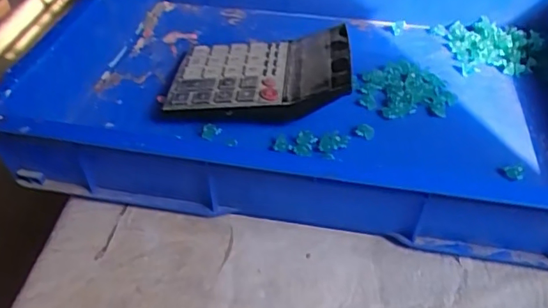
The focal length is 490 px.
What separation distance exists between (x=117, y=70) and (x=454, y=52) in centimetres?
42.4

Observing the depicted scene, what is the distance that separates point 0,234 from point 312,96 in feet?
3.803

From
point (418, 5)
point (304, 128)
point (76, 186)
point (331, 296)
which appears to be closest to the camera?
point (331, 296)

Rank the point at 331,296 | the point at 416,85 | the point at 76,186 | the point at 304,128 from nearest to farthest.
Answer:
the point at 331,296
the point at 76,186
the point at 304,128
the point at 416,85

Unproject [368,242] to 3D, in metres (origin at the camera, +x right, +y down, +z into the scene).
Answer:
(0.085, 0.079, 0.442)

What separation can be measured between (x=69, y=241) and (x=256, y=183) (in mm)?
174

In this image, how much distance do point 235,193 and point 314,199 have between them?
0.242 ft

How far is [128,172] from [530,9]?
1.805ft

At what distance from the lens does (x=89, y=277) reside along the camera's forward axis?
417mm

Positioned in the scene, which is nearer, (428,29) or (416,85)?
(416,85)

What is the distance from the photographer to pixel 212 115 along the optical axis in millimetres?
529

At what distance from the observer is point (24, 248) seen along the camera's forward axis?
4.269 ft

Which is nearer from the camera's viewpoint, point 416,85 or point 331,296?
point 331,296

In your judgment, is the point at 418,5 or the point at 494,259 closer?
the point at 494,259

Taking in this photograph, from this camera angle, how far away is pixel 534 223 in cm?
38.5

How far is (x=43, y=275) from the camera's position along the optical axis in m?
0.414

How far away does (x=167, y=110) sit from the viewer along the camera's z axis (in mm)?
529

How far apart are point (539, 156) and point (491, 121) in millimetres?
63

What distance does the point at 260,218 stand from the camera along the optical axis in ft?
1.502

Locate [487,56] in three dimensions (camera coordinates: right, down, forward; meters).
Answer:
(0.267, -0.122, 0.619)

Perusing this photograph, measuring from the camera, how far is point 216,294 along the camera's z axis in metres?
0.406

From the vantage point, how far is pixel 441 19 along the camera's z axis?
667mm

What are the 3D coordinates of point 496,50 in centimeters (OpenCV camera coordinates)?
(28.1, -13.0, 62.4)
